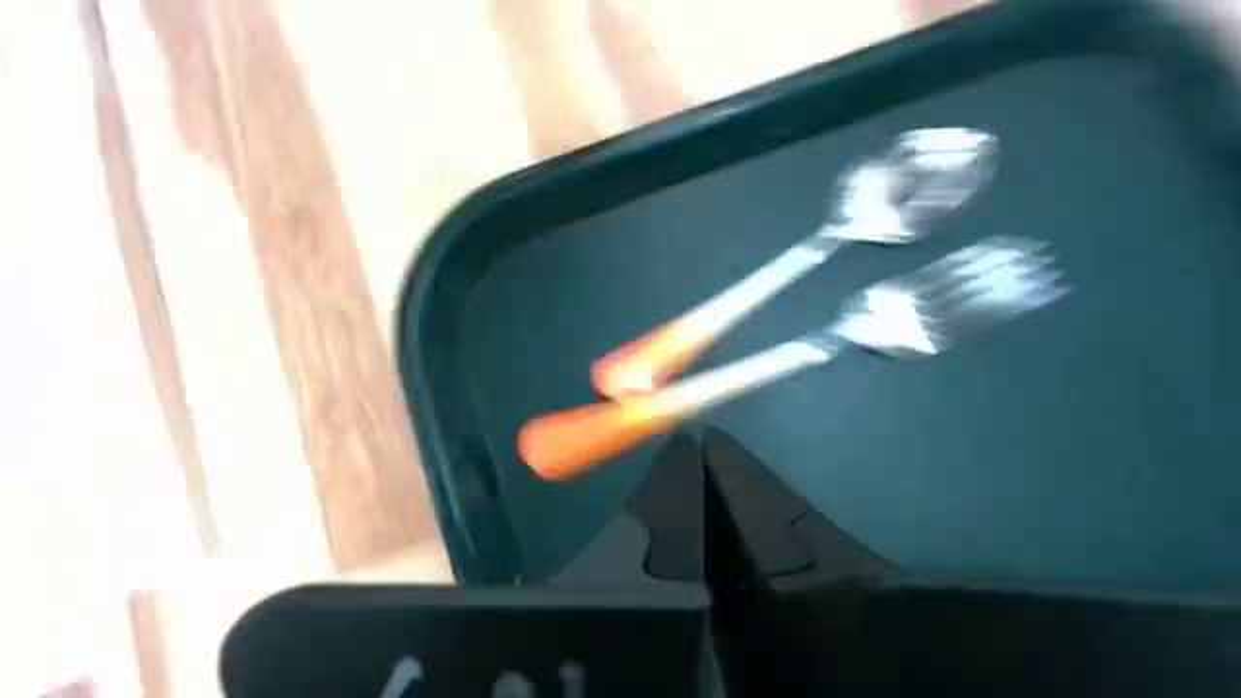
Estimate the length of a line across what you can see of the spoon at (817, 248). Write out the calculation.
Physical size ≈ 21.2 cm
Opposite edges: (601, 393), (990, 133)
Size in pixels = √((990 - 601)² + (393 - 133)²) = 468 px
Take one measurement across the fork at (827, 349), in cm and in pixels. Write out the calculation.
Physical size ≈ 24.1 cm
Opposite edges: (531, 467), (1052, 260)
Size in pixels = √((1052 - 531)² + (467 - 260)²) = 561 px
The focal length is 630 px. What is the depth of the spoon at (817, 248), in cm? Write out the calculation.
Distance from the camera = focal length × physical size / size in pixels = 630 × 21.2 / 468 = 28.5 cm
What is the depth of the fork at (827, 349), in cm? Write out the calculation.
Distance from the camera = focal length × physical size / size in pixels = 630 × 24.1 / 561 = 27.1 cm
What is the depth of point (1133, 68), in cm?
28.5
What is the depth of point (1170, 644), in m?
0.034
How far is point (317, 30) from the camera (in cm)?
34.6
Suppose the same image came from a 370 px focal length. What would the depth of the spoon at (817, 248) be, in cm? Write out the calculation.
Distance from the camera = focal length × physical size / size in pixels = 370 × 21.2 / 468 = 16.8 cm
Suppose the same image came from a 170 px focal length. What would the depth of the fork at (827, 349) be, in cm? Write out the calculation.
Distance from the camera = focal length × physical size / size in pixels = 170 × 24.1 / 561 = 7.3 cm
